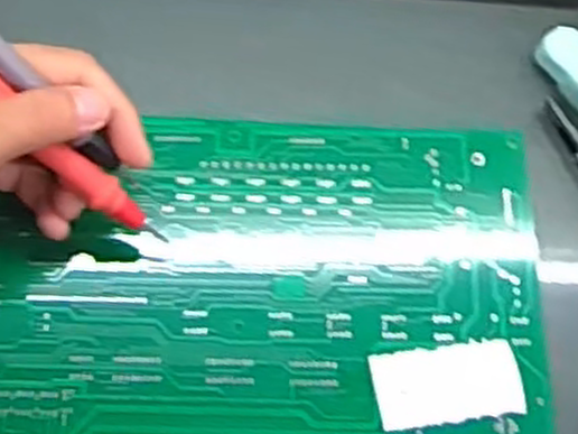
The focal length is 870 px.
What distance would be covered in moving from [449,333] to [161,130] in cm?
14.8

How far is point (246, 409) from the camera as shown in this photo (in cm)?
35.0

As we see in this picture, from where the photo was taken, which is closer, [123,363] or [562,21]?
[123,363]

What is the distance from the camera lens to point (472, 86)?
0.444m

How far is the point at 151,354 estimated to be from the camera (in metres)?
0.348

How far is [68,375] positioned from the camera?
0.337 metres

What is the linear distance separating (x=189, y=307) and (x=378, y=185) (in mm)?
98

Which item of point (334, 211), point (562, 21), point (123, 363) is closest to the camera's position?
point (123, 363)

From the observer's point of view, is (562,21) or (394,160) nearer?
(394,160)

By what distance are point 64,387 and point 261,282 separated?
0.093 meters

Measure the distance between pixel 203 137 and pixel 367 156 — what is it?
0.235 feet

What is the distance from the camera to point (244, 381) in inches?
13.91

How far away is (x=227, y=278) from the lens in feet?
1.197

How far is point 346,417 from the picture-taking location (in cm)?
35.6

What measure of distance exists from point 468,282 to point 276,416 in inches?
3.93

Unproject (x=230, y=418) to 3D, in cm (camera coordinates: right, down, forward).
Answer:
(-2.3, 8.1, 34.7)

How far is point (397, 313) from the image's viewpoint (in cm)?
37.5

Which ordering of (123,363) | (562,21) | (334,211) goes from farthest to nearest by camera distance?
(562,21) > (334,211) > (123,363)

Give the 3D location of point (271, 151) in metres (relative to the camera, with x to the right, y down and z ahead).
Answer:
(-0.008, -0.028, 0.389)

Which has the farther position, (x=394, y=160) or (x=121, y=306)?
(x=394, y=160)

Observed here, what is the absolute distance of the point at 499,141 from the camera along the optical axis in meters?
0.411

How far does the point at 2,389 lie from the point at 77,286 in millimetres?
53

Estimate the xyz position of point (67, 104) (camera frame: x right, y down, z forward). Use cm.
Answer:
(-7.6, -3.9, 29.8)
